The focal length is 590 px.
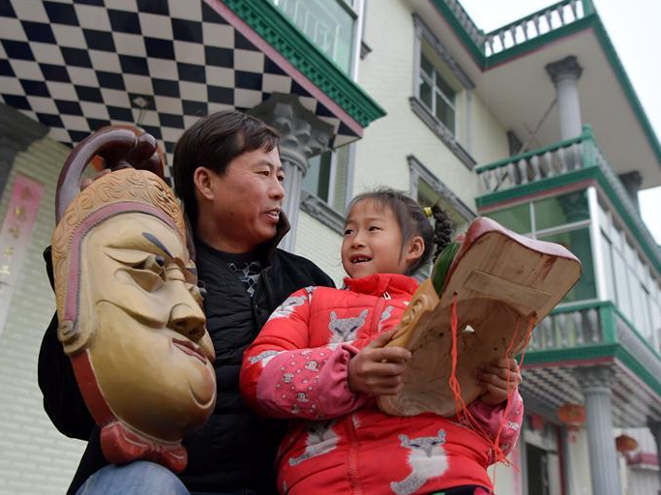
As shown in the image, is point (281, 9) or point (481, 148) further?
point (481, 148)

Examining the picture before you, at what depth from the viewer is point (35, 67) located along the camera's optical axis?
13.6 feet

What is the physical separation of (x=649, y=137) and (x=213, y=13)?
1183 centimetres

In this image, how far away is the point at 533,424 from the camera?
34.5 ft

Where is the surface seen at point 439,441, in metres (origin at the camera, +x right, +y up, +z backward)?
(0.23, -0.40, -1.21)

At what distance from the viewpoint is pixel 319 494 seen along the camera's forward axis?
1.16 meters

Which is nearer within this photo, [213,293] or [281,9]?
[213,293]

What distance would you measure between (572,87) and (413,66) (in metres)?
3.37

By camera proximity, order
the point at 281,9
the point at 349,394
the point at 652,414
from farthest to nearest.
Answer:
the point at 652,414, the point at 281,9, the point at 349,394

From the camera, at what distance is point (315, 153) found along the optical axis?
4856 millimetres

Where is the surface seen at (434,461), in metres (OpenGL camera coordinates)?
(0.21, -0.43, -1.17)

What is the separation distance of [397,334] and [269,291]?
47 cm

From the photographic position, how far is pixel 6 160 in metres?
4.56

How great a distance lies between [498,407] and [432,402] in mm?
184

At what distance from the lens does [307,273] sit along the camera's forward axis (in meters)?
1.67

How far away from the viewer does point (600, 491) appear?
7.70 meters

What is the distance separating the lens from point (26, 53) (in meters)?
4.03

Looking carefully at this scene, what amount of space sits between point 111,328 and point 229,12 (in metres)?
3.41

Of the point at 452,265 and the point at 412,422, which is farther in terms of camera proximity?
the point at 412,422

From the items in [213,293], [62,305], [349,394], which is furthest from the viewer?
[213,293]

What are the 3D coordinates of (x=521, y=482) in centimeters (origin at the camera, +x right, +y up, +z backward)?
(323, -400, -983)

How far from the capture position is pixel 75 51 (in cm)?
404

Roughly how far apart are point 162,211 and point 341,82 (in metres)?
3.80
